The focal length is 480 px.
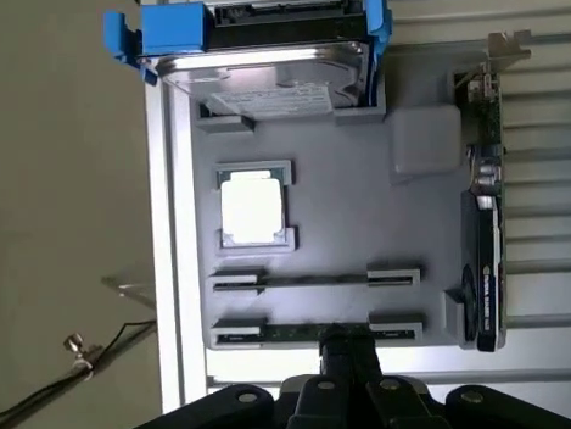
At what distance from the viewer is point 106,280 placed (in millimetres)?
1273

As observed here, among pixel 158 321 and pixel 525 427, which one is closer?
pixel 525 427

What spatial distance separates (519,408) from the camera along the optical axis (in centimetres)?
9.6

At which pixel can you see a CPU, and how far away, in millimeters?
(253, 210), 335 millimeters

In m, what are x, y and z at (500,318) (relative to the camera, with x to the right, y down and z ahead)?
(0.120, 0.058, 0.259)

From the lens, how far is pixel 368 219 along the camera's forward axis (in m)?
0.337

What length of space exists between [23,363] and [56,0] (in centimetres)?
97.8

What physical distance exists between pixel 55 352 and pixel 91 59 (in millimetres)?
786

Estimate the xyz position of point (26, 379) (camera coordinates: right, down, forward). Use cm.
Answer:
(-70.1, 44.7, 132.2)

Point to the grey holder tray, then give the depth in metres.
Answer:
(421, 233), 0.331 metres

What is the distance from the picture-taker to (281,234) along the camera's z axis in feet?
1.098

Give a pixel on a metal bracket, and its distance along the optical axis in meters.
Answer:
(509,48), 0.211 meters

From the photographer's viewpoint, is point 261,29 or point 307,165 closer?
point 261,29

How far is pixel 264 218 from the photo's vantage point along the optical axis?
1.095 feet

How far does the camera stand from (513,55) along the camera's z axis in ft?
0.694

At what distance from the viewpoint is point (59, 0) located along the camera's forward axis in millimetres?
1292

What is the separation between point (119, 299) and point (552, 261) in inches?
45.07

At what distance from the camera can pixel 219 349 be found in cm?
34.7

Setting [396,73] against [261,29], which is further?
[396,73]

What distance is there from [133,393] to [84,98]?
78.7cm

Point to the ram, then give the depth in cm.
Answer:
(313,279), 34.0 cm
